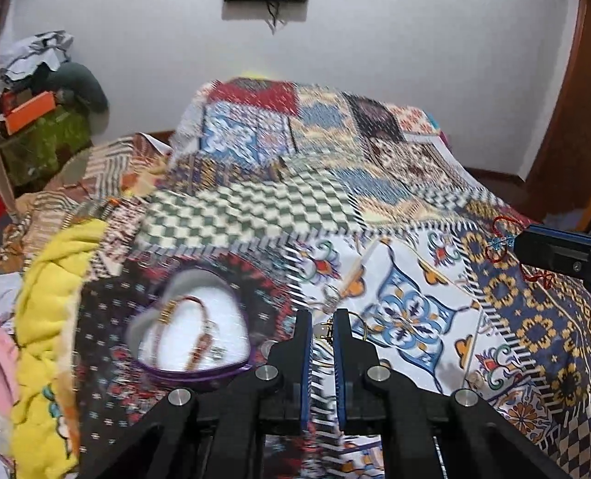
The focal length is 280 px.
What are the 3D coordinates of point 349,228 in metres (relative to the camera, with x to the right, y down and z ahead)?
(0.059, -0.012, 0.302)

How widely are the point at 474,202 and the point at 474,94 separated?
1.570 meters

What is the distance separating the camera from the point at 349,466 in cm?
14.2

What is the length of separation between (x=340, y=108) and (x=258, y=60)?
0.825 meters

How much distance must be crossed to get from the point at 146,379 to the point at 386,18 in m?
1.653

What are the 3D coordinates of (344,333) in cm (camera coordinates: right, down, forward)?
(1.8, 3.4, 9.8)

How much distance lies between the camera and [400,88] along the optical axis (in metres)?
1.377

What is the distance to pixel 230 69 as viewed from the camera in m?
1.254

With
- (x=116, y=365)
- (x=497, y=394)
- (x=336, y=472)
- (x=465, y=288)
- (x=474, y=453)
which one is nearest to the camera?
(x=474, y=453)

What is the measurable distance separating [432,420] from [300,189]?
0.314 m

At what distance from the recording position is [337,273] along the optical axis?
0.272m

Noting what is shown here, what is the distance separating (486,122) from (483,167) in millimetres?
394

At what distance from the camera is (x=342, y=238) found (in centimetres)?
28.7

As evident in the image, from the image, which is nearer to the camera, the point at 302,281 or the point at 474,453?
the point at 474,453

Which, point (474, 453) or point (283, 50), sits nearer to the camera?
point (474, 453)

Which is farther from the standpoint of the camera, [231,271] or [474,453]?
[231,271]

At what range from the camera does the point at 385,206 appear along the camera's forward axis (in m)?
0.345

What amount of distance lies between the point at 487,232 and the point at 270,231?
0.921ft

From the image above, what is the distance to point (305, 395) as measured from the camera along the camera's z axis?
0.238 feet

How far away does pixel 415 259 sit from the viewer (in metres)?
0.281

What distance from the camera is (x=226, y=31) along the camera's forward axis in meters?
1.101

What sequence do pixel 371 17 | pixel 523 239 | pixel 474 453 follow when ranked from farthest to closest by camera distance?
pixel 371 17
pixel 523 239
pixel 474 453

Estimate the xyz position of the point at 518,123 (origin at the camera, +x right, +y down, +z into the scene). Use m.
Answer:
(1.620, -0.891, 1.489)
